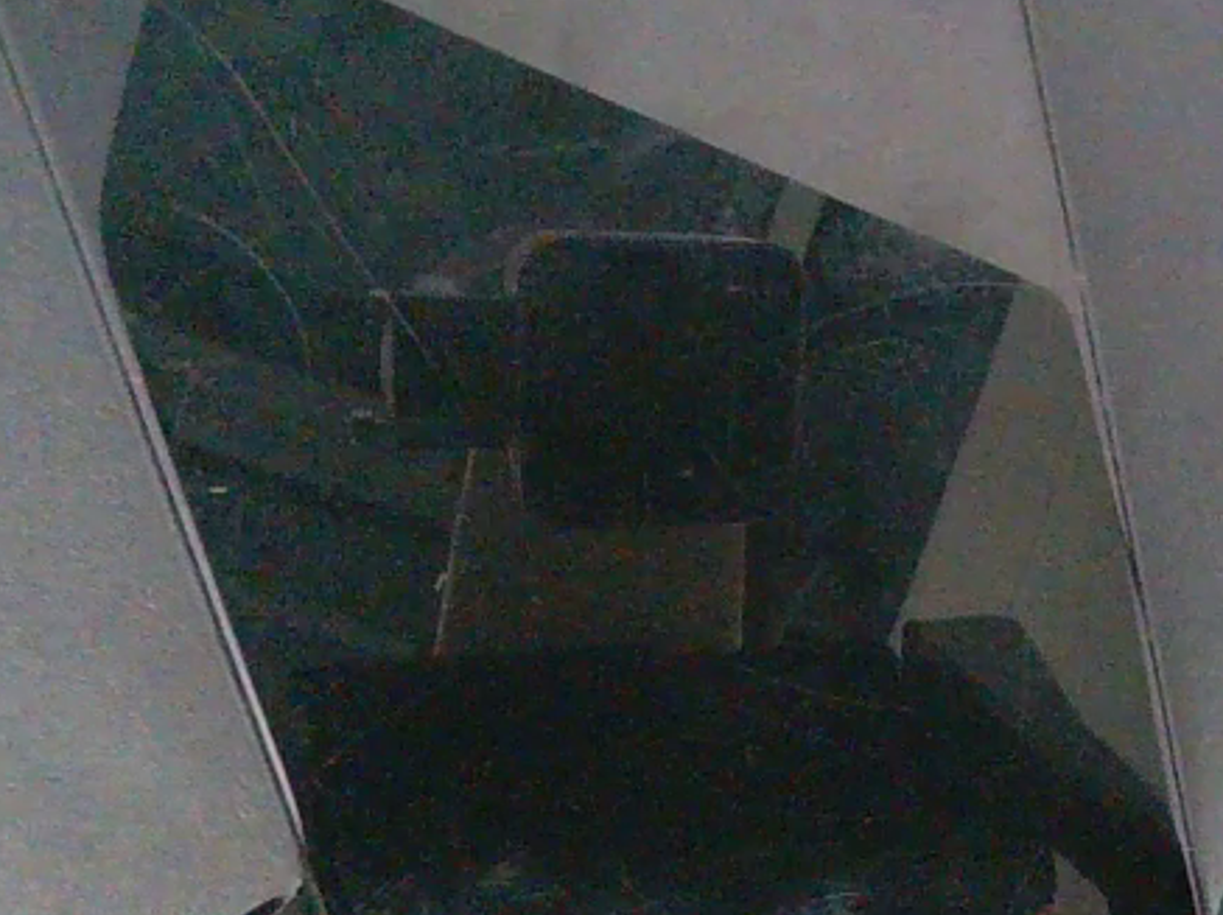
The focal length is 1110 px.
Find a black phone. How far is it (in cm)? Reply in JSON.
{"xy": [659, 339], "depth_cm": 8.8}
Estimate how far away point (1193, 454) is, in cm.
9.5
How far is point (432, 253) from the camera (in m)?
0.085
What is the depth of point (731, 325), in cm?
8.8
